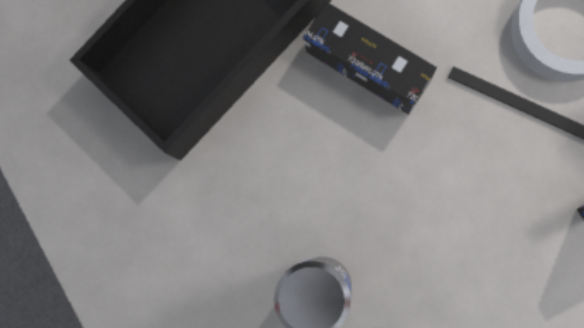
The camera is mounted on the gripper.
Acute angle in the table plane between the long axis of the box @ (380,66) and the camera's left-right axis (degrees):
33°
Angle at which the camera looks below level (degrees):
79°
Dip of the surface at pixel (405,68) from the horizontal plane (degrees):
0°
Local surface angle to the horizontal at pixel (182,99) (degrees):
0°
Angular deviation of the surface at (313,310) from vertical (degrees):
90°
